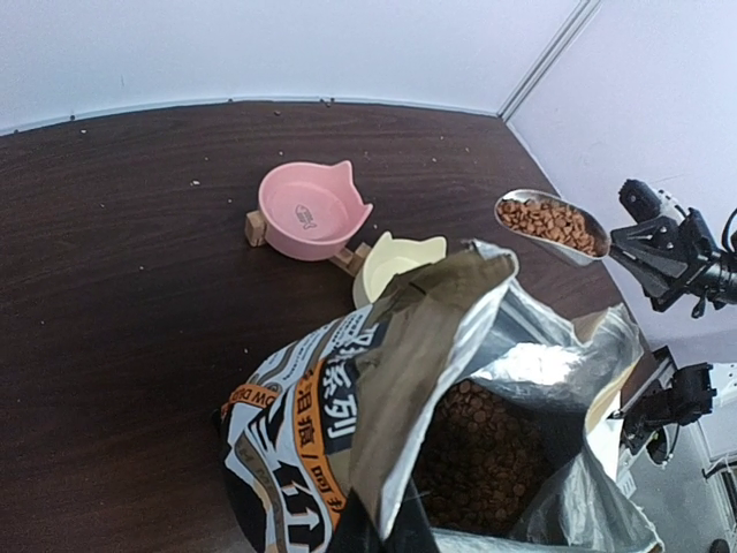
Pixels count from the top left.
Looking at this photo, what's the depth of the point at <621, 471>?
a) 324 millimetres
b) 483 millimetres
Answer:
b) 483 millimetres
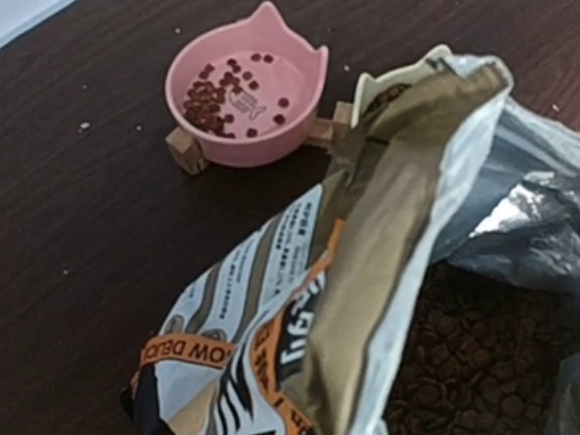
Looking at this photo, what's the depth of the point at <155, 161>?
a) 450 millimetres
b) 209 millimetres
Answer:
a) 450 millimetres
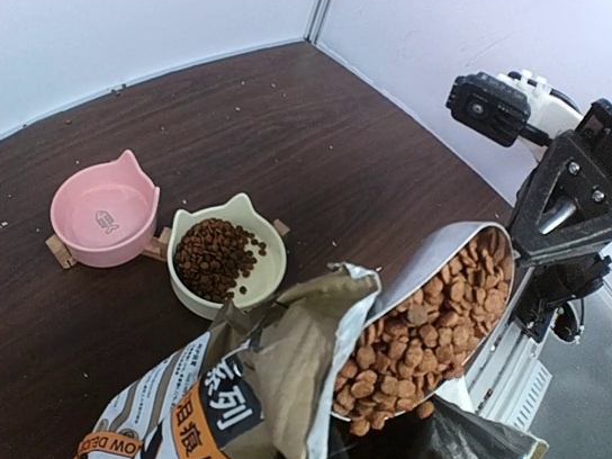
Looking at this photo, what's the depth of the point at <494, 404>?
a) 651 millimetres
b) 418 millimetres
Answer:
b) 418 millimetres
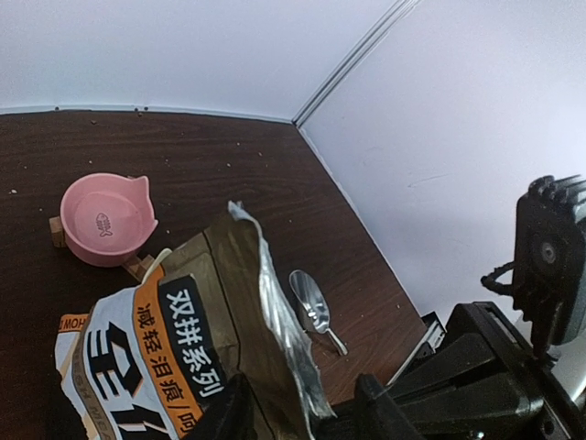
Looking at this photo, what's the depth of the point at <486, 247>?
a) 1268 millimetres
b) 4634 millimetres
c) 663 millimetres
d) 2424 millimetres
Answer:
c) 663 millimetres
